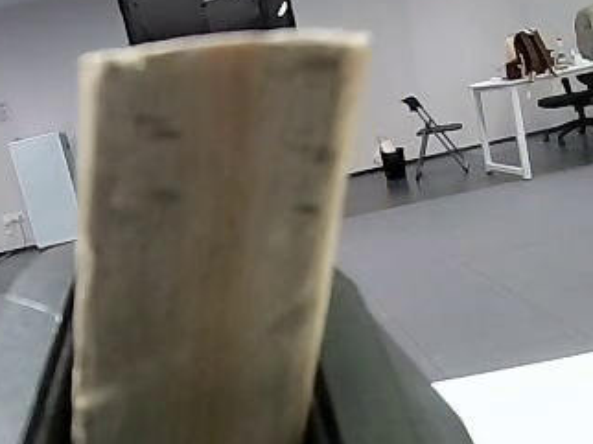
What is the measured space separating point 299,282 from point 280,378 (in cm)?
1.1

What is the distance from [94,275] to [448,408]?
0.135ft

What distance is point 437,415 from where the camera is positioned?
0.212ft

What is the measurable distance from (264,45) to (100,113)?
1.8cm

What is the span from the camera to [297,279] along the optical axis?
2.42 inches

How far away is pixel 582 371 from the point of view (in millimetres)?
419

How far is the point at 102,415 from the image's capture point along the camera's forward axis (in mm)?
59

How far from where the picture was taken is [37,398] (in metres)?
0.06

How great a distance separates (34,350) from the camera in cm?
6.2

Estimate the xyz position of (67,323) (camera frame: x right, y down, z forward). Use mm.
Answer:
(-28, 13, 66)

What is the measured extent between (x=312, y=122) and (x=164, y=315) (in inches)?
1.01

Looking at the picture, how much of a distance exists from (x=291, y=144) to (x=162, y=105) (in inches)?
0.54

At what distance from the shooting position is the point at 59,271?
0.232ft

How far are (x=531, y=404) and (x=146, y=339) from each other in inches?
15.02

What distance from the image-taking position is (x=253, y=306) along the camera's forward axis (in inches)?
2.39

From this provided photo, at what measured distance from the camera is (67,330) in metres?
0.07

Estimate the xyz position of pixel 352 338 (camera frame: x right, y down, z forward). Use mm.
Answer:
(7, 14, 72)

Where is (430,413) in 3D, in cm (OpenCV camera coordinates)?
(1.4, 2.1, 6.5)
